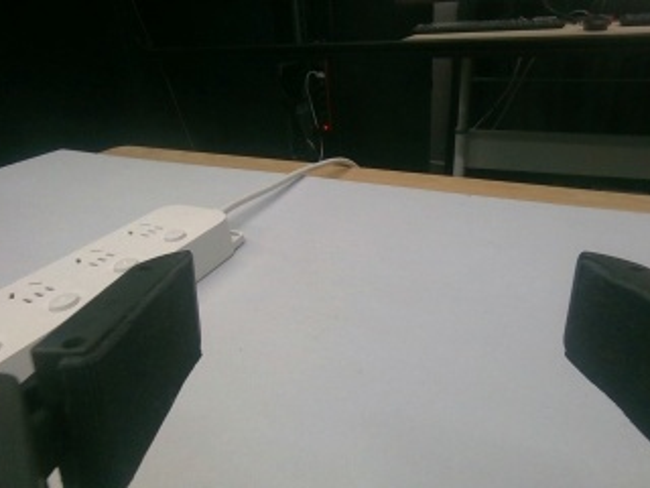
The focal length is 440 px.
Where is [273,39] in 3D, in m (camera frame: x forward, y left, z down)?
(1.601, 0.186, -0.741)

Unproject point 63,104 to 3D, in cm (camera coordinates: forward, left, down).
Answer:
(133.9, 78.7, -42.0)

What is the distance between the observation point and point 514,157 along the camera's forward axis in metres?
1.75

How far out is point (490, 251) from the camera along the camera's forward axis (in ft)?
1.06

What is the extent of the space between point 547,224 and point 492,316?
143mm

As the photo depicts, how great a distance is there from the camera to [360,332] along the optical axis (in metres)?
0.25

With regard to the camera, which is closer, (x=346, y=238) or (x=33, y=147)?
(x=346, y=238)

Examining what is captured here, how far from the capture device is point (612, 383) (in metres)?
0.08

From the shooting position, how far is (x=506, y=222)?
1.193ft

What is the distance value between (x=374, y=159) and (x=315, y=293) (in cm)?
211.4

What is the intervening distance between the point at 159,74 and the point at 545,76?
153.4 cm

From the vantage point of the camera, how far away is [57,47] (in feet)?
4.25

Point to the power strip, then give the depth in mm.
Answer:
(86, 275), 273 mm

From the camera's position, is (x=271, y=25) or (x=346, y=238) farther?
(x=271, y=25)

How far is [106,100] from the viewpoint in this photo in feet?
4.77

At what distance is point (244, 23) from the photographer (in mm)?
1599

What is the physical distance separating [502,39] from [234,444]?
1.11m

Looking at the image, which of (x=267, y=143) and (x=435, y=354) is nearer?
(x=435, y=354)
